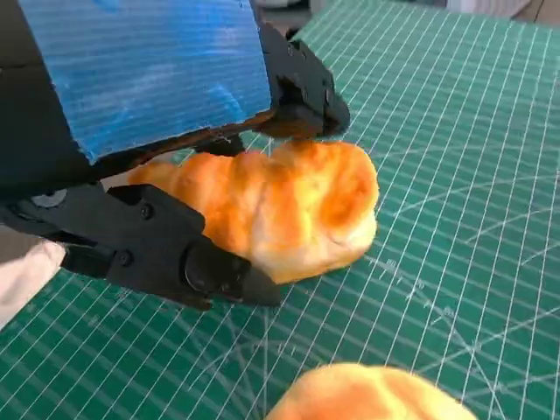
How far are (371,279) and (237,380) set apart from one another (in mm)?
70

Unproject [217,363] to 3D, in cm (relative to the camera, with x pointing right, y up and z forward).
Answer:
(-2.4, -6.0, 13.6)

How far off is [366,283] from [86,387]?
0.122 metres

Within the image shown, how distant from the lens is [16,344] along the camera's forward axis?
14.5 centimetres

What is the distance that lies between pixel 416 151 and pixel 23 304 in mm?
214

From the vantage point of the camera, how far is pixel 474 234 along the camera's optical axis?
16.2 centimetres

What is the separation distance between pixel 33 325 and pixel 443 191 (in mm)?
205

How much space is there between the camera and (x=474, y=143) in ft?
0.647

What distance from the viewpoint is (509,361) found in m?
0.130

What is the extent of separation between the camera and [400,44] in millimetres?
263

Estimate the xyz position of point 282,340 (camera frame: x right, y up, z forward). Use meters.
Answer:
(0.001, -0.052, 0.139)

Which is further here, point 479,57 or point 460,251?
point 479,57

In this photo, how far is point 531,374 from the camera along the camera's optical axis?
12.7 cm

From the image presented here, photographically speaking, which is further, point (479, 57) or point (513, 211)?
point (479, 57)

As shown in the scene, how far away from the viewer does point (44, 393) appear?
0.436 ft

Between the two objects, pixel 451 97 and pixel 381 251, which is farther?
pixel 451 97

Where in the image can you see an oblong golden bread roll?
(290,210)

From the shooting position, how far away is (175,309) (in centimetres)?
15.0
